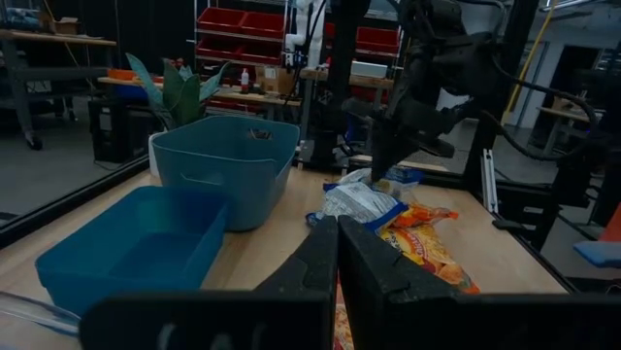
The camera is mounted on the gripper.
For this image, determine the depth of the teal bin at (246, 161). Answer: The depth of the teal bin at (246, 161) is 41.3 cm.
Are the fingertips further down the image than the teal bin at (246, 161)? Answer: Yes.
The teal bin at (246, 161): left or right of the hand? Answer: To bring the tool in line with the teal bin at (246, 161), nudge it left.
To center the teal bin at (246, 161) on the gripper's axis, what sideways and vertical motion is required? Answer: To line the gripper up with the teal bin at (246, 161) in its own frame, it should move 9.8 cm to the left and 6.6 cm down.
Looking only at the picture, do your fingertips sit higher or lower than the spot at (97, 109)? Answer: The fingertips are lower in the picture.
